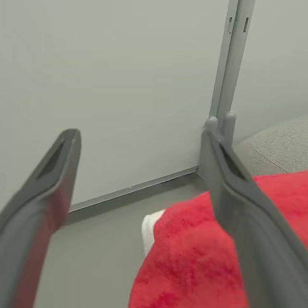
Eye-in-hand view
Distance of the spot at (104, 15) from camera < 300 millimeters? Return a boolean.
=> False
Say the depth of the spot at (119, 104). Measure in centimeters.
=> Looks like 65.5 centimeters.
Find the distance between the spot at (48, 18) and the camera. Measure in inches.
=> Looks like 19.0 inches.
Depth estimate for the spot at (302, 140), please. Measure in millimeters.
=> Around 529 millimeters.
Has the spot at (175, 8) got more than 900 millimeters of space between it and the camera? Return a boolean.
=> False
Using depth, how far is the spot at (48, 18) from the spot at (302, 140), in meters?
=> approx 0.477 meters
